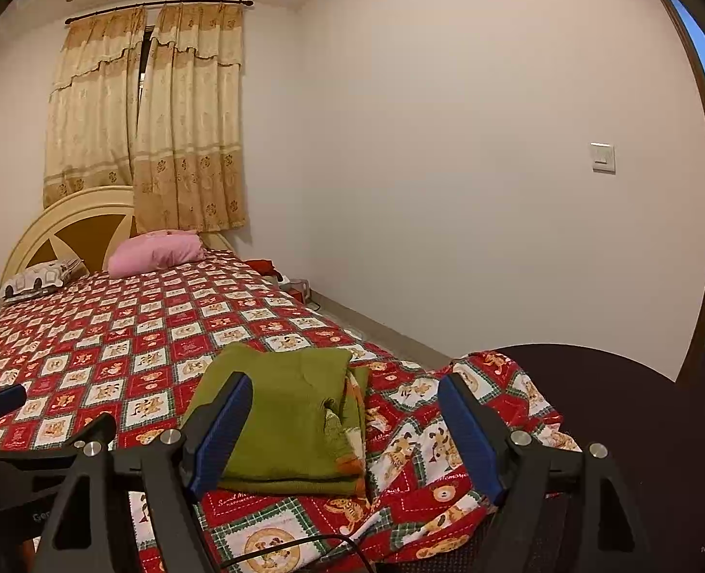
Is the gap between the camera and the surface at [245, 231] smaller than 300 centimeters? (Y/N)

Y

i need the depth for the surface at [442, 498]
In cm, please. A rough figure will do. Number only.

23

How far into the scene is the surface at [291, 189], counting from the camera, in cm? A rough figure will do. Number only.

221

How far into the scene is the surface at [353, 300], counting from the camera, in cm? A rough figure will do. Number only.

199

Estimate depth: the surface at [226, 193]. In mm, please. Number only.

1878

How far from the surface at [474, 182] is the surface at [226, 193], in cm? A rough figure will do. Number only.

161

